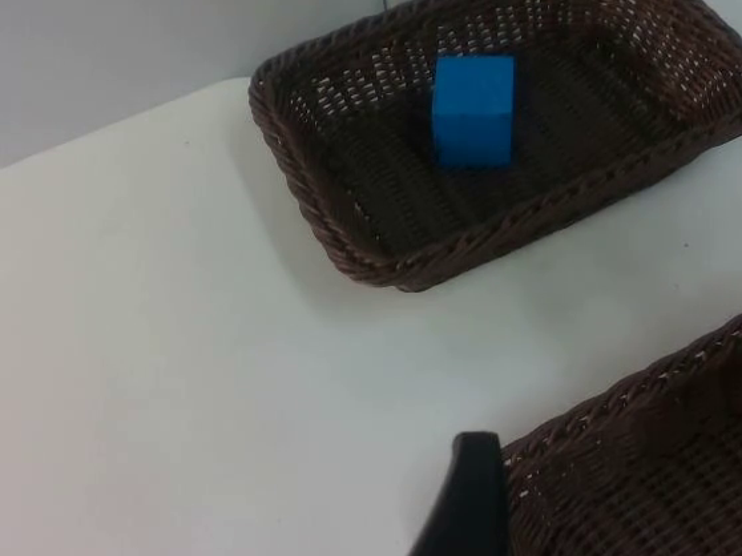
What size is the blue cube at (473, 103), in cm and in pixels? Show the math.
True span ~ 6.9 cm
Opposite edges: (473, 56), (473, 166)
Span in the image = 166 - 56 = 110 px
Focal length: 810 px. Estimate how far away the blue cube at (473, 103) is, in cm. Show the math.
Distance = focal length * true span / span in the image = 810 * 6.9 / 110 = 50.8 cm
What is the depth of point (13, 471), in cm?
46.3
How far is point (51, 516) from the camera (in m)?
0.448
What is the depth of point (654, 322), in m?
0.491
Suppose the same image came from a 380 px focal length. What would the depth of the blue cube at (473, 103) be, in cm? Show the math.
Distance = focal length * true span / span in the image = 380 * 6.9 / 110 = 23.8 cm
